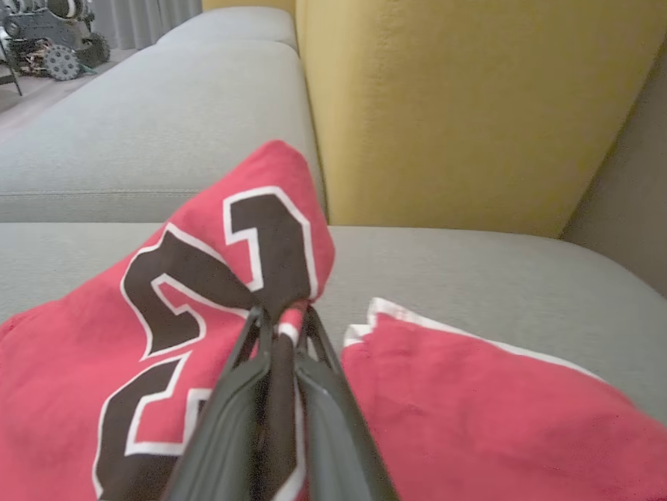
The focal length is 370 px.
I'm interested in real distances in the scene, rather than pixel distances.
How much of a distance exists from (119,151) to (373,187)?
0.376m

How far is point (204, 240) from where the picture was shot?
0.118 meters

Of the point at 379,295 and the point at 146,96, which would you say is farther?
the point at 146,96

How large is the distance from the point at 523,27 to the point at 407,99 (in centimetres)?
11.4

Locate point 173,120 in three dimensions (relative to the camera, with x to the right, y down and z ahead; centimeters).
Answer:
(-27.0, -22.1, 61.2)

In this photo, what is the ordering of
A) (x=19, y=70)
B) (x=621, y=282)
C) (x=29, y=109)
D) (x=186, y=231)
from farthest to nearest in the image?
(x=19, y=70) → (x=29, y=109) → (x=621, y=282) → (x=186, y=231)

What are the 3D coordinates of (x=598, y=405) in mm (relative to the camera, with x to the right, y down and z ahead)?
(124, 73, 183)

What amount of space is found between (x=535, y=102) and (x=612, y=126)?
108mm

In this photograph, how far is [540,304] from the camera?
32.0 cm

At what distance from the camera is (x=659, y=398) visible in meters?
0.251

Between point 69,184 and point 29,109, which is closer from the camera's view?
point 69,184

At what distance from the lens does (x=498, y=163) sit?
0.457 metres

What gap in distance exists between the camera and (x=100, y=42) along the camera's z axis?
99.32 inches

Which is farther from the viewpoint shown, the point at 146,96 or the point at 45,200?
the point at 146,96

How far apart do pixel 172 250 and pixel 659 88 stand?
0.514 meters

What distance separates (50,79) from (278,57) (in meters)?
2.090

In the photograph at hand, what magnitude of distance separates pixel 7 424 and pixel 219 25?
181.6 centimetres

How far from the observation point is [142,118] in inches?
23.82

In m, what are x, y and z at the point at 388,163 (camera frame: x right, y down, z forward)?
(0.062, -0.100, 0.454)

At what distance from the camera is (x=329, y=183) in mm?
548

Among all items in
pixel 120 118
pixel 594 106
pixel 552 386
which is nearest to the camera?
pixel 552 386

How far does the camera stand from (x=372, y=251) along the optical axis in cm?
35.3

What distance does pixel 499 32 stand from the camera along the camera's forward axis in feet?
1.240
